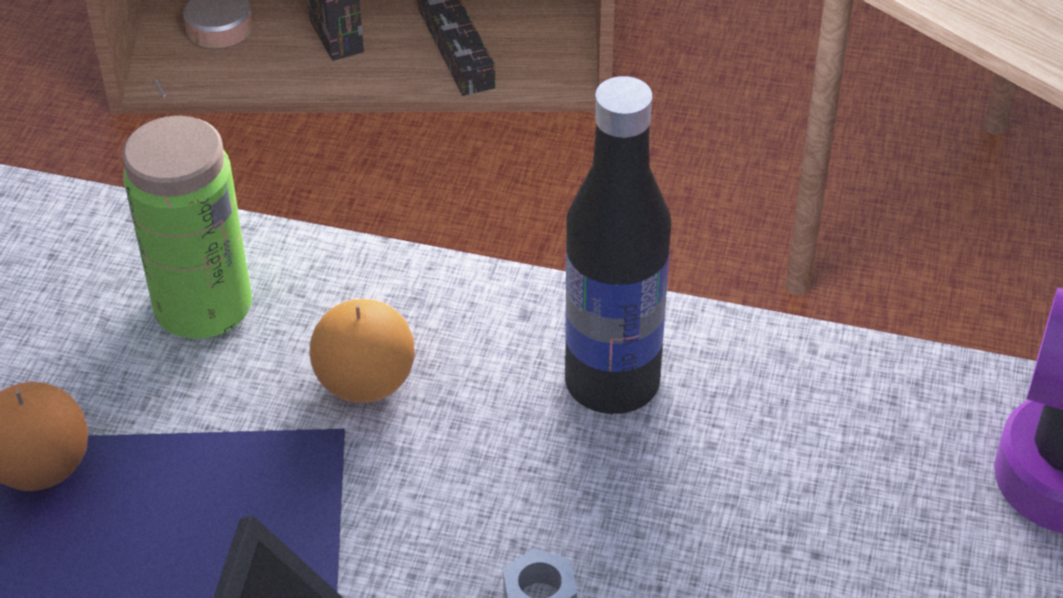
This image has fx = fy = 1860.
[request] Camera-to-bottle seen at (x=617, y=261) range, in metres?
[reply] 1.043
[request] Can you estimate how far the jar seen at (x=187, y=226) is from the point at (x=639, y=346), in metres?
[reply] 0.278
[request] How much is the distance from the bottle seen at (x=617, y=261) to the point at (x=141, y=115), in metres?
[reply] 1.383
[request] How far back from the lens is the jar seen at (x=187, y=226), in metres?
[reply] 1.106
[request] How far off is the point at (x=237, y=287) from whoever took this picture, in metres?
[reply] 1.167
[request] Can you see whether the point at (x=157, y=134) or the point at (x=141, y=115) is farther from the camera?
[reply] point at (x=141, y=115)
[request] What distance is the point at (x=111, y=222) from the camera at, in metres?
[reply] 1.259
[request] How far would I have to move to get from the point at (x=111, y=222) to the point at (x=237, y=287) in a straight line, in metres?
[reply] 0.143
